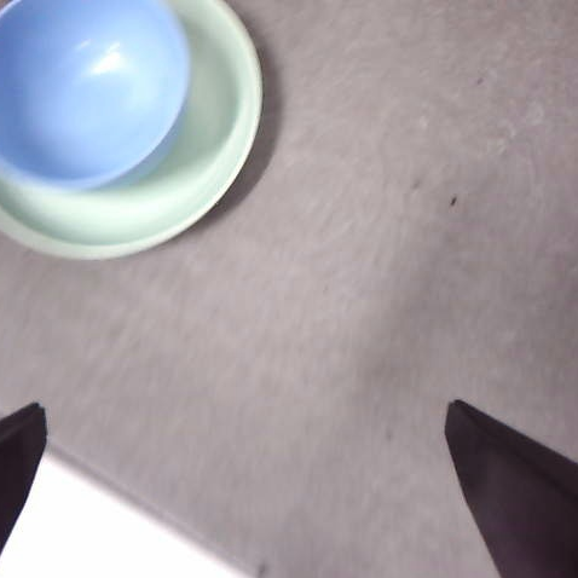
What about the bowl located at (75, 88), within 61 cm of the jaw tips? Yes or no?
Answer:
Yes.
